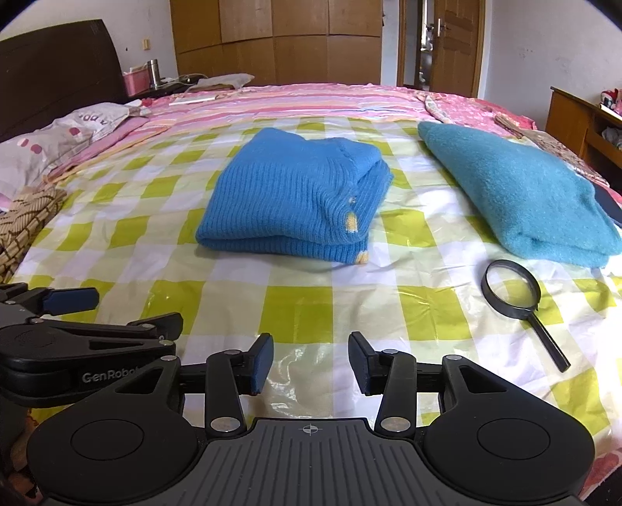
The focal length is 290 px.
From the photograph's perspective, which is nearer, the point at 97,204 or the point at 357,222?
the point at 357,222

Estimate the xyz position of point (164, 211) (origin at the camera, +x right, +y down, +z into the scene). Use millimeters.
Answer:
(-191, -74, 339)

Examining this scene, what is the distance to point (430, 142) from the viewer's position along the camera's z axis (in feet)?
1.346

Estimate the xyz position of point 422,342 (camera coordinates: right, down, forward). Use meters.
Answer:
(0.082, 0.055, 0.199)

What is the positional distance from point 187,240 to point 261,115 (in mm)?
539

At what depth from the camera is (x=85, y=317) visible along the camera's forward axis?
215 mm

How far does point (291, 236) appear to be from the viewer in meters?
0.263

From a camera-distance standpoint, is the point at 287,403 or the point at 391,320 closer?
the point at 287,403

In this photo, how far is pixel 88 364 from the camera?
8.4 cm

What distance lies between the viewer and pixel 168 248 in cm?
28.7

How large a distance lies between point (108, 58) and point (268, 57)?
4.264ft

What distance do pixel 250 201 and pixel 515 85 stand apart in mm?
2934

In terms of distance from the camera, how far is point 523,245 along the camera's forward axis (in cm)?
24.2

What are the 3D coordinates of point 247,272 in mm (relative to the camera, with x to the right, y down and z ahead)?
(-58, 3, 259)

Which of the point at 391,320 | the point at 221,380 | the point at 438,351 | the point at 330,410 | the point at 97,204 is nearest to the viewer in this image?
the point at 221,380

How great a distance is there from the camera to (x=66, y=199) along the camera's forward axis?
406mm

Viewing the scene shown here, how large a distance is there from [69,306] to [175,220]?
19.9cm

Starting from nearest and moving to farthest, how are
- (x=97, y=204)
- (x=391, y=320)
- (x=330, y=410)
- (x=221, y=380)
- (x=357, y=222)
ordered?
(x=221, y=380) < (x=330, y=410) < (x=391, y=320) < (x=357, y=222) < (x=97, y=204)

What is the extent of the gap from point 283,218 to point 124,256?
0.635 feet

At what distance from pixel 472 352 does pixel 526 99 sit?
9.071 feet

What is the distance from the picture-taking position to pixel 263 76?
6.454ft

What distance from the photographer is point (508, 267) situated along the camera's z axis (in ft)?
0.804

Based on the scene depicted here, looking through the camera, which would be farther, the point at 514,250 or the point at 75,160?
the point at 75,160
